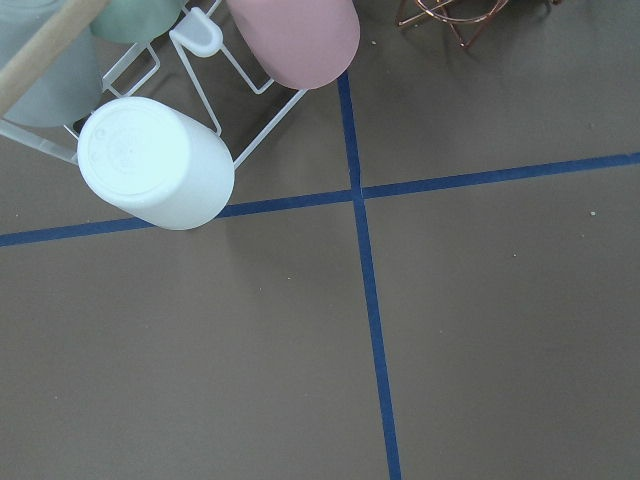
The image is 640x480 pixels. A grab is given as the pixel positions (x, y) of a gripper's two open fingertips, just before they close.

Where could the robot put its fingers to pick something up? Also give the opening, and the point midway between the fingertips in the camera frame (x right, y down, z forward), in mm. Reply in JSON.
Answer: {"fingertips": [[128, 228], [191, 102]], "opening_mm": 81, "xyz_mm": [-92, -44, 267]}

